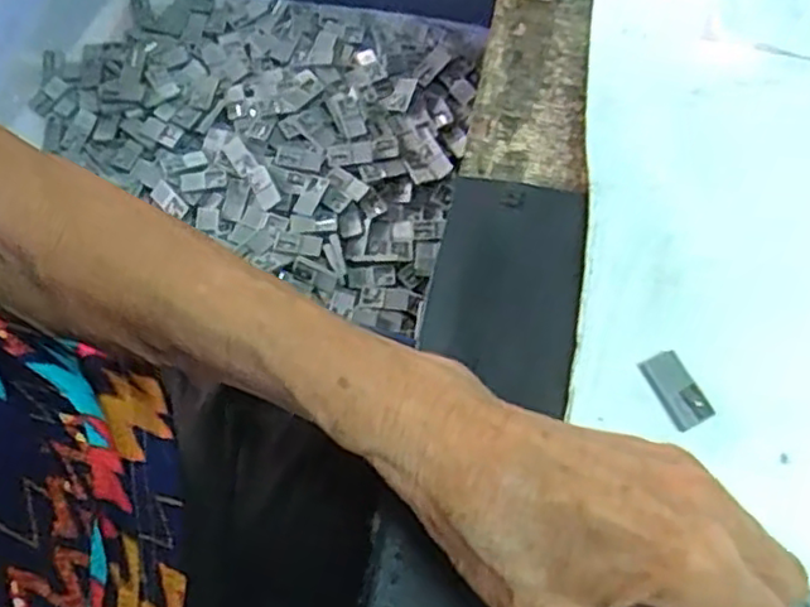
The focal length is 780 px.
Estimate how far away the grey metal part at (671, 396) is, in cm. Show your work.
Edge pixels: (655, 354), (698, 425)
True size ~ 2.9 cm
Size in pixels = sqrt((698 - 655)**2 + (425 - 354)**2) = 83 px
Depth = focal length * true size / size in pixels = 780 * 2.9 / 83 = 27.3 cm
